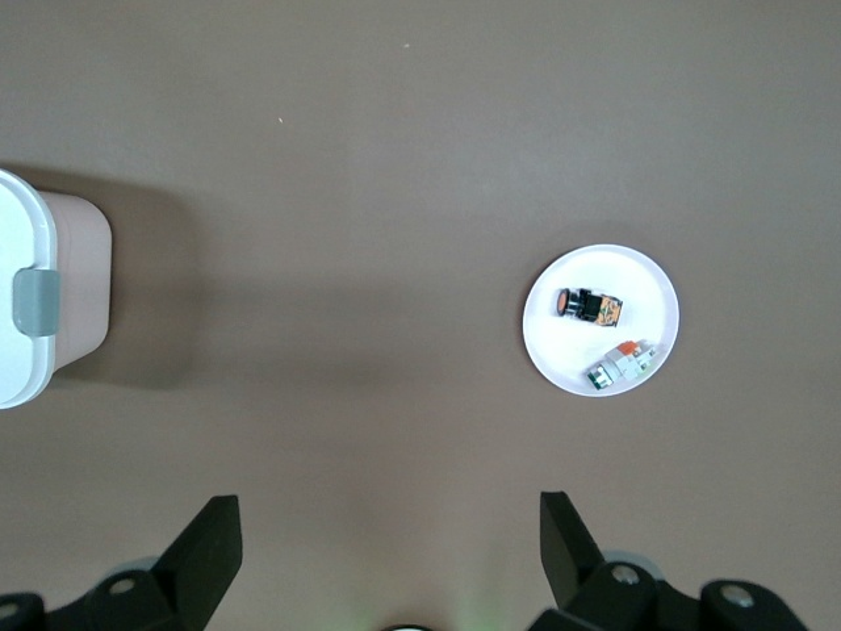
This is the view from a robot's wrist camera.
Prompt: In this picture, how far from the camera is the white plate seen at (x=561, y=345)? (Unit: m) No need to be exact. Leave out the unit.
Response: 0.62

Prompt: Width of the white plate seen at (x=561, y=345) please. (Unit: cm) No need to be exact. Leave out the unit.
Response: 18

